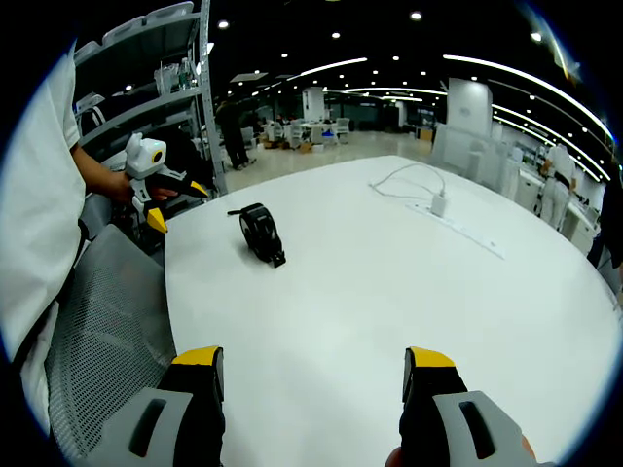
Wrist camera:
- Can you tell me which is farther away, the point at [204, 103] or the point at [311, 128]?
- It would be the point at [311, 128].
- Distance between the point at [384, 354] and the point at [311, 128] please
Give it in centimeters.
- My estimate is 417.2 cm.
- Could you work out the distance between the point at [375, 348] and the point at [476, 139] in centimeters?
- That's roughly 114.6 cm.
- The point at [373, 116] vs the point at [375, 348]: is the first one nearer the camera? (yes/no)
- No.
- Depth estimate for the point at [384, 354], please. Give it in centimeters.
- Roughly 19.7 cm.
- which one is more distant the point at [476, 139] or the point at [407, 313]
- The point at [476, 139] is deeper.
- How far is the point at [373, 116] located from the point at [204, 103] in centimeters?
- Roughly 535.7 cm in a straight line.
